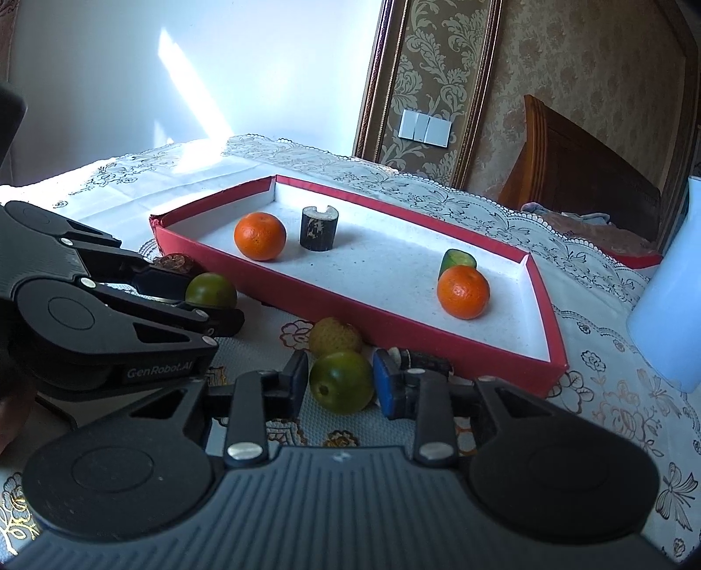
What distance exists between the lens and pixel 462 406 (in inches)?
3.30

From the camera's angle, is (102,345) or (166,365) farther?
(166,365)

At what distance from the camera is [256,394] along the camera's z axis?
0.265 feet

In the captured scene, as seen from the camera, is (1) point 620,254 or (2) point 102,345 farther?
(1) point 620,254

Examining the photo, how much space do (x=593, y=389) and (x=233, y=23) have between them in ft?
3.474

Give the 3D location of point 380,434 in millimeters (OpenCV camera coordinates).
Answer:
(21, 80, 153)

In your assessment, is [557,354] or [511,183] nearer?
[557,354]

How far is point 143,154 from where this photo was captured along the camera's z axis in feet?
1.746

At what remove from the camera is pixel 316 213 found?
295 millimetres

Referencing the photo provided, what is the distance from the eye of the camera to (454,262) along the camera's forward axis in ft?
0.867

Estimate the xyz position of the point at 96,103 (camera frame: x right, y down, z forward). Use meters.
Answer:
(-0.721, -0.515, 0.659)

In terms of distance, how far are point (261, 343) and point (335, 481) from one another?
153 mm

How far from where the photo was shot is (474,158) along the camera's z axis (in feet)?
3.449

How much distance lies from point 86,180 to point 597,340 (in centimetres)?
70.7

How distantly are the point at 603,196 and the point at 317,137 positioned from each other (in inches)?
54.53

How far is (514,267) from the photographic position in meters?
0.319

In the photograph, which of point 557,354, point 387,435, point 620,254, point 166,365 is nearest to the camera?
point 166,365

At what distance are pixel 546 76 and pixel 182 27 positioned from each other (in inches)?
51.24

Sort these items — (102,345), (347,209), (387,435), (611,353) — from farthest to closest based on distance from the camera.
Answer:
1. (347,209)
2. (611,353)
3. (387,435)
4. (102,345)

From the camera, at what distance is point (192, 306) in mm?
154

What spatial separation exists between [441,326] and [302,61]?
85.4 cm

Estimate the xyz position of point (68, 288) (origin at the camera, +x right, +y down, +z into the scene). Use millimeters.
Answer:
(-96, 4, 86)

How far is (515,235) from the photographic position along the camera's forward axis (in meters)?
0.463
